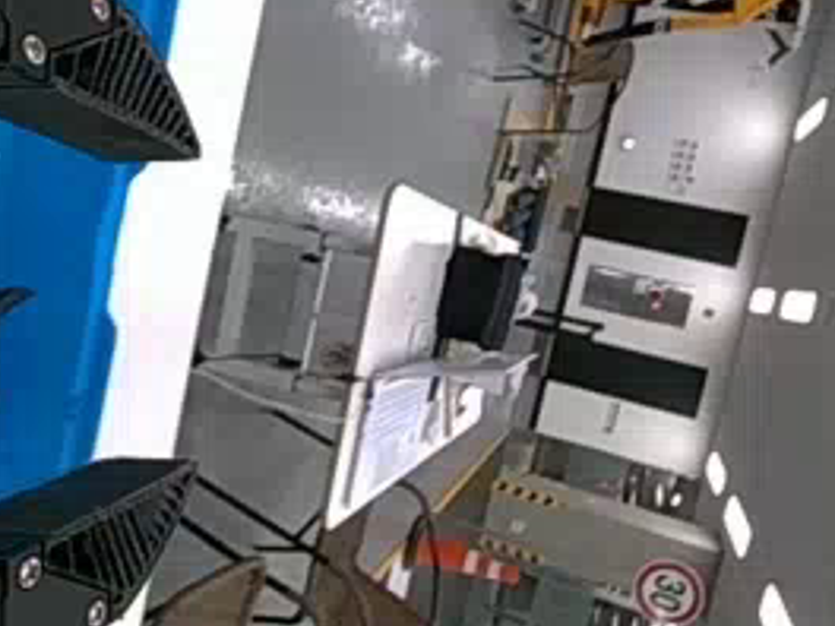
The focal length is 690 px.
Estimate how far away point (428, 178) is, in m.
3.452
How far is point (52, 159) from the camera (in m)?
0.359
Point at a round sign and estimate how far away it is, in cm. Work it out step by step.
Pixel: (668, 586)
Opposite edges: (637, 592), (703, 592)
Size in the image = 703 − 637 = 66 px
True size ≈ 45.2 cm
Distance from the camera = focal length × true size ÷ size in the image = 690 × 45.2 ÷ 66 = 472.5 cm
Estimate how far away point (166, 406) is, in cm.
56.7
